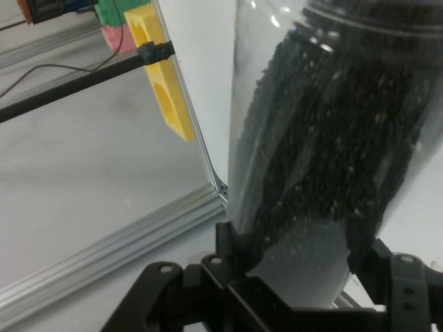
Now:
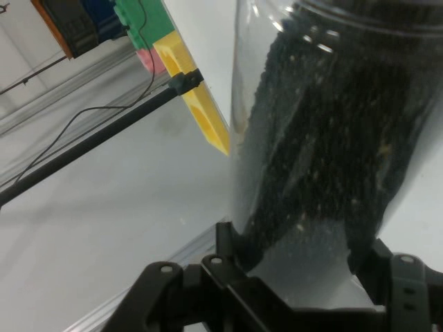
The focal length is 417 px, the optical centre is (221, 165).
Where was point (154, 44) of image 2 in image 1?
[126, 13]
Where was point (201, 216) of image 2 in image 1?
[148, 199]
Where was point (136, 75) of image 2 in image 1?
[96, 52]
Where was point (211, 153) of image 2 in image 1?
[166, 138]
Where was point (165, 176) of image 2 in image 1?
[115, 155]
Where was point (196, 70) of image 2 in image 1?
[168, 42]
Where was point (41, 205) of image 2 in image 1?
out of view
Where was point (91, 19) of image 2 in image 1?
out of view
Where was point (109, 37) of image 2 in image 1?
[74, 9]
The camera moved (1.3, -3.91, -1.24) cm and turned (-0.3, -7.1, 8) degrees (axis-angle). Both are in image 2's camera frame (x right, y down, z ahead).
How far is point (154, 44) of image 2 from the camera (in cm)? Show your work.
Same point in image 1: (126, 13)
Lens distortion: small
Without the rotation = (126, 13) rotated by (0.3, 7.1, -8) degrees = (159, 25)
Shift in y = 25 - 44 = -19 px
Pixels from centre = 25 - 165 = -140 px
Depth = (focal length * move down - pixels from centre * move ahead) / shift = (417 * (-3.91) - (-140) * (-1.24)) / (-19) = (-1630.47 - 173.6) / (-19) = -1804.07 / (-19) = 95.0 cm
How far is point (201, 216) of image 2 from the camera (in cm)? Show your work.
Same point in image 1: (148, 199)
Lens distortion: small
Without the rotation = (148, 199) rotated by (0.3, 7.1, -8) degrees = (205, 202)
Shift in y = 202 - 216 = -14 px
Pixels from centre = 202 - 165 = 37 px
Depth = (focal length * move down - pixels from centre * move ahead) / shift = (417 * (-3.91) - 37 * (-1.24)) / (-14) = (-1630.47 - (-45.88)) / (-14) = -1584.59 / (-14) = 113.2 cm
